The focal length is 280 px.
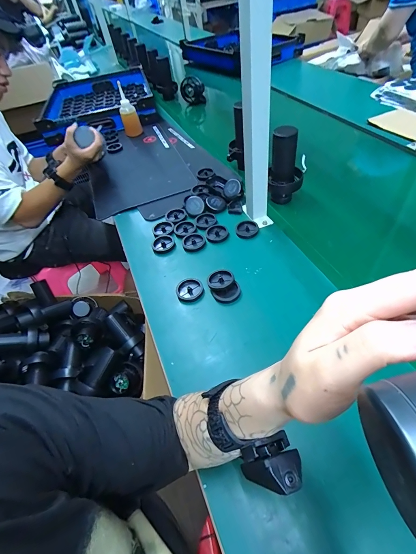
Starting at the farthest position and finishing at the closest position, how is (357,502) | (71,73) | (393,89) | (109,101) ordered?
(71,73)
(109,101)
(393,89)
(357,502)

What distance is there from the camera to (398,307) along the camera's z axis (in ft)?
0.41

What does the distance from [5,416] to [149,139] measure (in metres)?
1.04

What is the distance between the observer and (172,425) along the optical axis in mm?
310

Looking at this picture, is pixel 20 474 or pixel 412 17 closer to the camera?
pixel 20 474

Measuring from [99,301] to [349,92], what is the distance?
5.364 ft

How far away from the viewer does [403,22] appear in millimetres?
1059

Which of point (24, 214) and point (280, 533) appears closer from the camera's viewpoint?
point (280, 533)

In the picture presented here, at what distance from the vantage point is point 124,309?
102.1 cm

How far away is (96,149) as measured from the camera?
76.3 centimetres

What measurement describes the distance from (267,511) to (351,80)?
1.85 metres

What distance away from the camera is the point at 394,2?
103.0cm

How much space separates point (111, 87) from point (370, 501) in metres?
1.82

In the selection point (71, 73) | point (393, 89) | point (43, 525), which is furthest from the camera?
point (71, 73)

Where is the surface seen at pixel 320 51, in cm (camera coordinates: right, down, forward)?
(67.3, -135.1, 166.3)

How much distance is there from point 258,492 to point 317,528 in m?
0.07

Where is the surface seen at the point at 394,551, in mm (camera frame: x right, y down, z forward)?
(190, 280, 275)

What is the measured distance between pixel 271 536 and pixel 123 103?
1216mm

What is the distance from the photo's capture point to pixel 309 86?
5.244 feet

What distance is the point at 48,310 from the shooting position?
0.98 m

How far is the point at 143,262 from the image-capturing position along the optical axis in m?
0.64

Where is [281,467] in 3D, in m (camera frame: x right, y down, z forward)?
(0.061, 0.157, 0.227)
